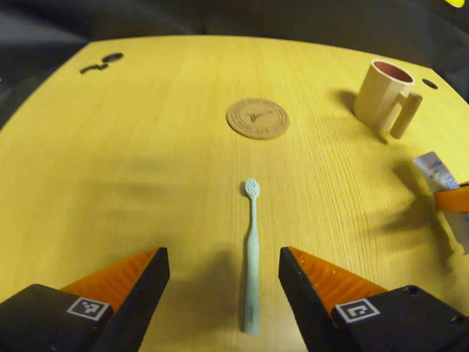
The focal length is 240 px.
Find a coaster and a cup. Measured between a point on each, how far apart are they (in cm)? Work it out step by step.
Coaster: at (257, 119), depth ≈ 33.7 cm
Cup: at (384, 95), depth ≈ 29.4 cm
Difference across the image ≈ 19.5 cm
Depth difference = 33.7 − 29.4 = 4.3 cm
Total distance = √(difference across the image² + depth difference²) = √(19.5² + 4.3²) = 20.0 cm
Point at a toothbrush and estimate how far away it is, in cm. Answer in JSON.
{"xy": [251, 257], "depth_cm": 19.7}
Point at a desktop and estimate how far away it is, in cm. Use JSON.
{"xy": [107, 169], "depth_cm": 26.2}
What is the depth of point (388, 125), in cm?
32.5
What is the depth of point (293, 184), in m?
0.260
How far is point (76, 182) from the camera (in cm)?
24.6
